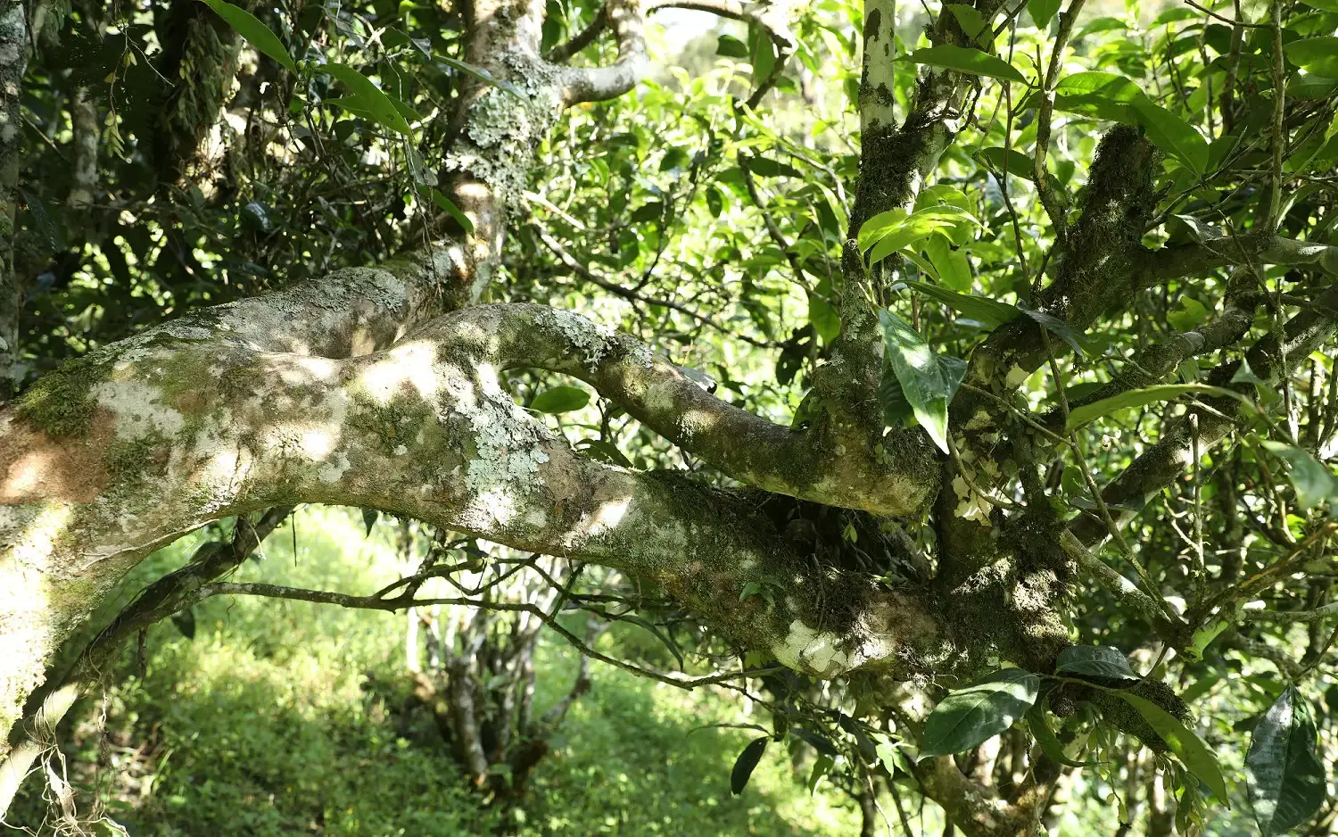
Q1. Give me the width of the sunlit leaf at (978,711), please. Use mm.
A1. It measures about 40 millimetres.

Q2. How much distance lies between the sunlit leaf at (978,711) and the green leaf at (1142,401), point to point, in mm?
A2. Roughly 258 millimetres in a straight line.

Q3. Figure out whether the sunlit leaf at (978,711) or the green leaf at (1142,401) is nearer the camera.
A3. The nearer one is the green leaf.

